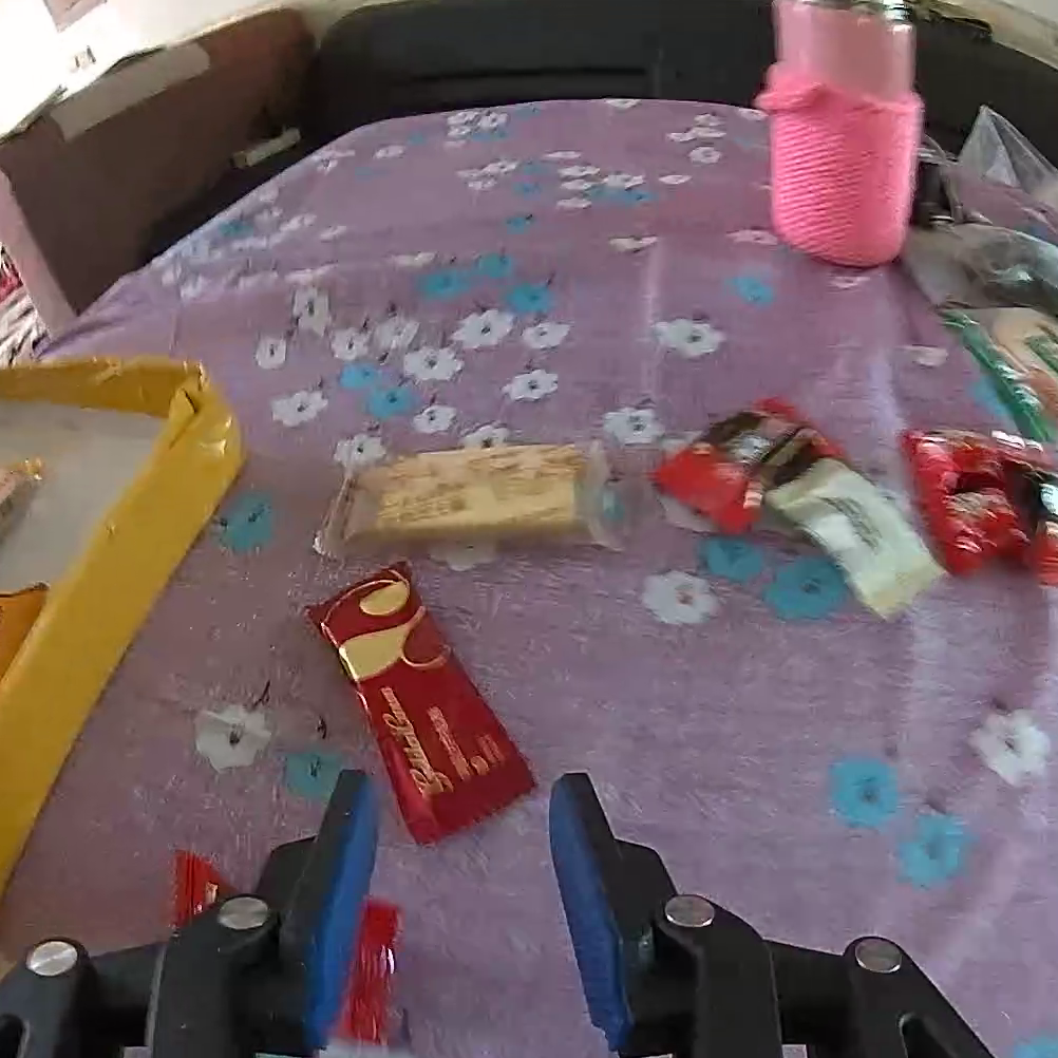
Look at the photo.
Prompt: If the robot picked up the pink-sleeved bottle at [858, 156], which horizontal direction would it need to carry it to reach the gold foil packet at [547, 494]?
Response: Left.

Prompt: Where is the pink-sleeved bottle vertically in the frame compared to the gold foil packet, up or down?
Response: Up.

